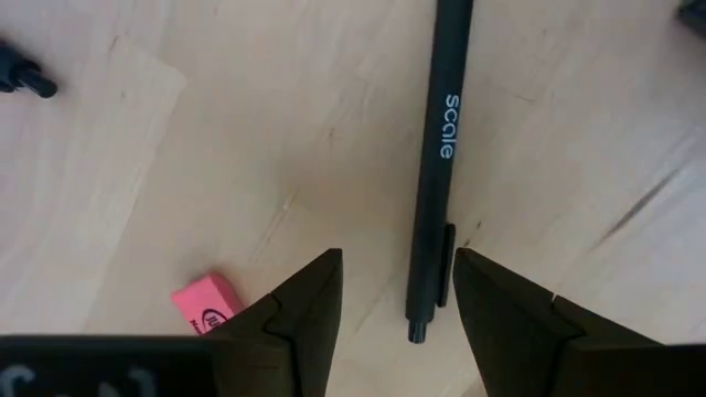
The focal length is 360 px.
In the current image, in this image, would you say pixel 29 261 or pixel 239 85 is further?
pixel 29 261

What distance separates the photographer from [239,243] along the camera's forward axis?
13.6cm

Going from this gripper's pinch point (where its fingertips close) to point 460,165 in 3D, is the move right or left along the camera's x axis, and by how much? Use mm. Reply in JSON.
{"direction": "right", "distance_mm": 25}

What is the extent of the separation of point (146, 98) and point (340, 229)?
8.2 centimetres

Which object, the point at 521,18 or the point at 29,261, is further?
the point at 29,261

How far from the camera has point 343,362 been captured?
5.72 inches

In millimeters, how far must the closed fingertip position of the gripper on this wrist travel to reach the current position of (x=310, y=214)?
36

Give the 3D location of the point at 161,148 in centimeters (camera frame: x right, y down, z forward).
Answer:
(-7.0, -2.0, 12.8)

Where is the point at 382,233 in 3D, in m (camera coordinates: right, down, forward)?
(0.009, 0.011, 0.129)

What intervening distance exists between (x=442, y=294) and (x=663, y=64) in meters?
0.098

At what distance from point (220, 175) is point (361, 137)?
2.09 inches

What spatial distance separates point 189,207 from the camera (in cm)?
13.4

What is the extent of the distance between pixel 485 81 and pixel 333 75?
0.048 metres

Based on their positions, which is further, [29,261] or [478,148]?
[29,261]

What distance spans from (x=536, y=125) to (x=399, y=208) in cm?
5.2

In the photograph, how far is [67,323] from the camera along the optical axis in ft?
0.508

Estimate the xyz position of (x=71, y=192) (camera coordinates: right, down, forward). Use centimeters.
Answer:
(-11.1, -0.4, 13.7)

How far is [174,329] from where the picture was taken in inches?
5.90

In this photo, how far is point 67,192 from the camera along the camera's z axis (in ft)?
0.450

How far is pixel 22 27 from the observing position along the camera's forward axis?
0.121 meters

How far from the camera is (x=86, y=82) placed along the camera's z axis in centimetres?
12.4

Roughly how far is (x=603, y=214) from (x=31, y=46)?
204 mm

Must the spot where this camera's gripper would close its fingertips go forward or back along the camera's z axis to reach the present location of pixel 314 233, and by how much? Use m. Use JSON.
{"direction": "forward", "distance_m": 0.022}

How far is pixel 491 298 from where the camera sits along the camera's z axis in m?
0.077

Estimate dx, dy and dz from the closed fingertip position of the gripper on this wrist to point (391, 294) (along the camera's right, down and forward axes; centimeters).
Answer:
(0.3, 1.6, 2.5)
